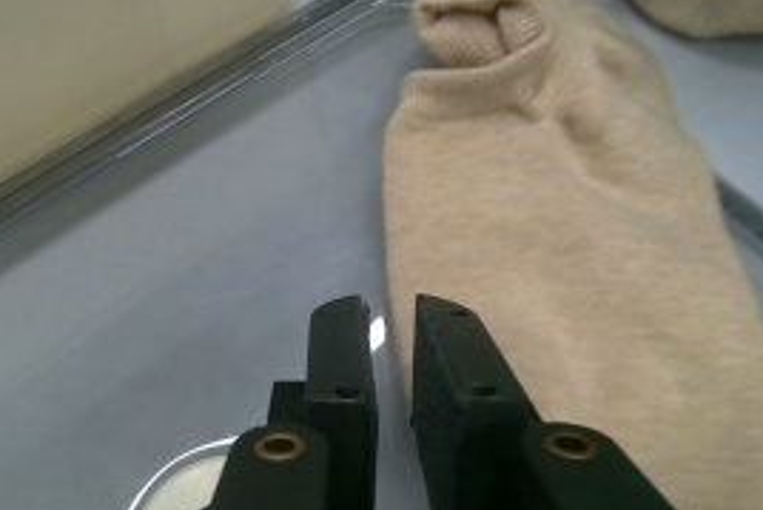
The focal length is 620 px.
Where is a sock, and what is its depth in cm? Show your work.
Location: (553, 217)
Edge pixels: (392, 288), (731, 243)
Size in the image = sqrt((731 - 392)**2 + (288 - 243)**2) = 342 px
Physical size ~ 7.5 cm
Depth = focal length * physical size / size in the image = 620 * 7.5 / 342 = 13.6 cm
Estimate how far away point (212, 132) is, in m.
0.165
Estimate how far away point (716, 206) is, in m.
0.140
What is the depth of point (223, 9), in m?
0.160
